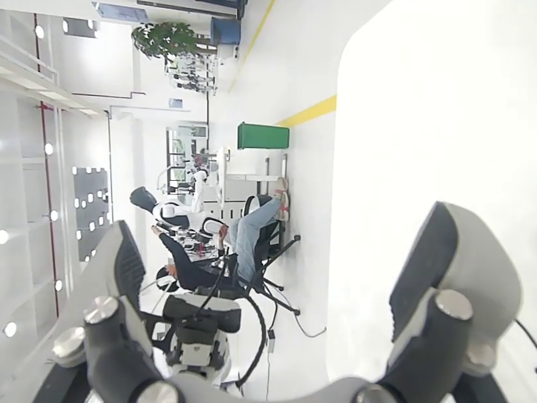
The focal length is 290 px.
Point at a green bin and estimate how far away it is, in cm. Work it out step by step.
Location: (249, 136)
Edge pixels: (238, 135), (289, 135)
Size in the image = 289 − 238 = 51 px
Actual size ≈ 47.3 cm
Depth = focal length × actual size / size in the image = 290 × 47.3 / 51 = 269.0 cm
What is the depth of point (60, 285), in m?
6.09
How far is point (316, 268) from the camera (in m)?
2.20
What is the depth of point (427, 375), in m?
0.06
